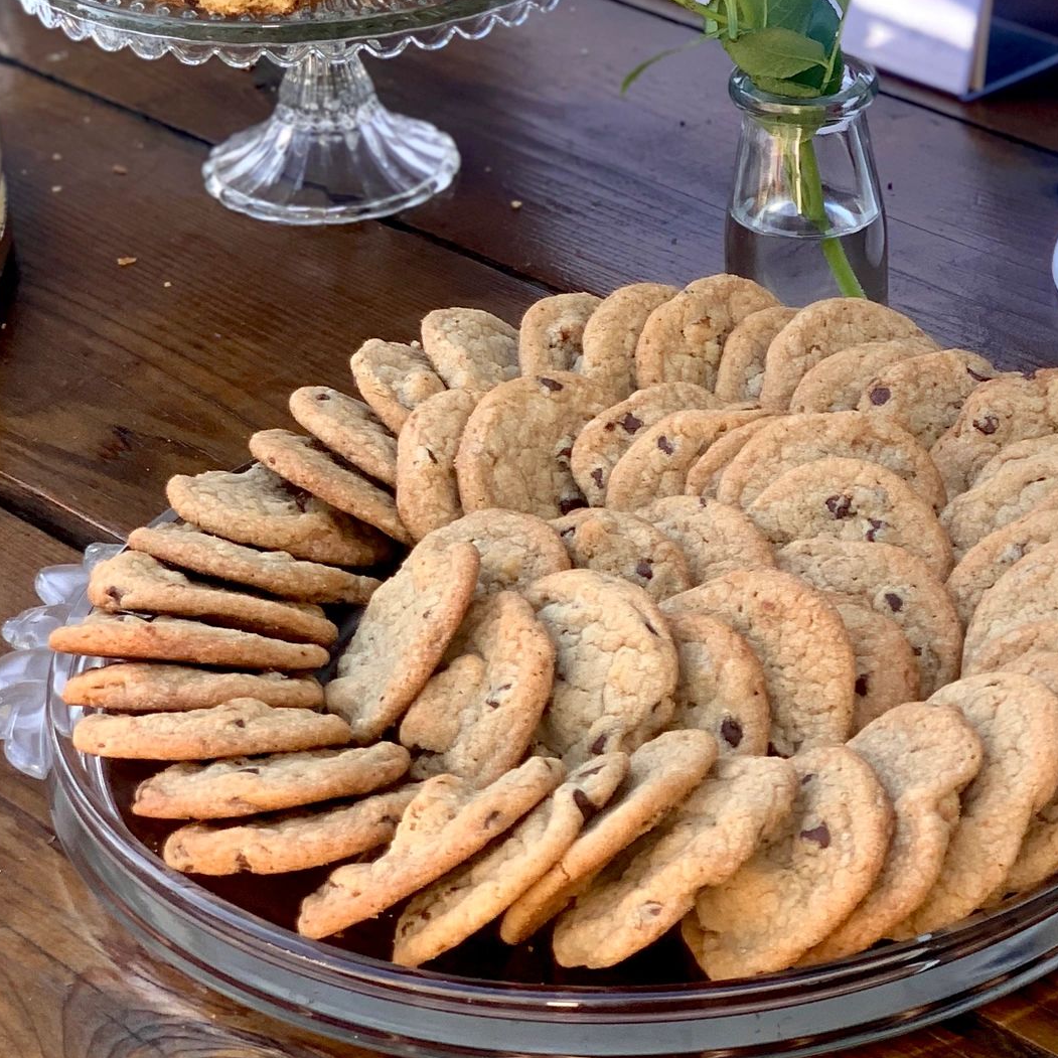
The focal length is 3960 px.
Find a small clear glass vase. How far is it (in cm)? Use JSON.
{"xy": [808, 192], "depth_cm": 131.4}
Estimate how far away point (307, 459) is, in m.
1.151
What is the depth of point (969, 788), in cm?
103.7
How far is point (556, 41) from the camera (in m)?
1.631
